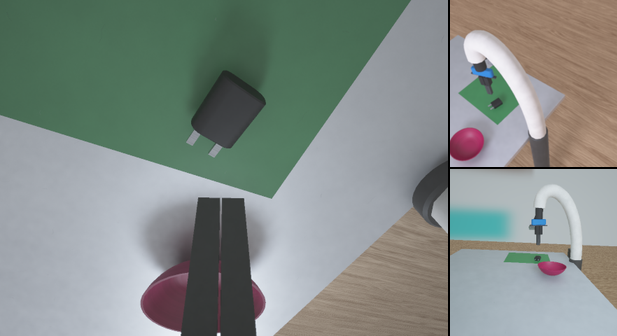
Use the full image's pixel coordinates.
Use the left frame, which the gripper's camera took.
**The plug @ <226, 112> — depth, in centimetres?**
19.0

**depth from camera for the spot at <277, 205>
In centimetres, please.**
28.3

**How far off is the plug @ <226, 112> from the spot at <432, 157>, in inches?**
8.3

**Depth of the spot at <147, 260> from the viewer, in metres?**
0.335

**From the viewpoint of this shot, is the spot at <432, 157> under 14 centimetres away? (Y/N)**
N

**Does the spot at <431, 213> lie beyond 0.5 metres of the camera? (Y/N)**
N

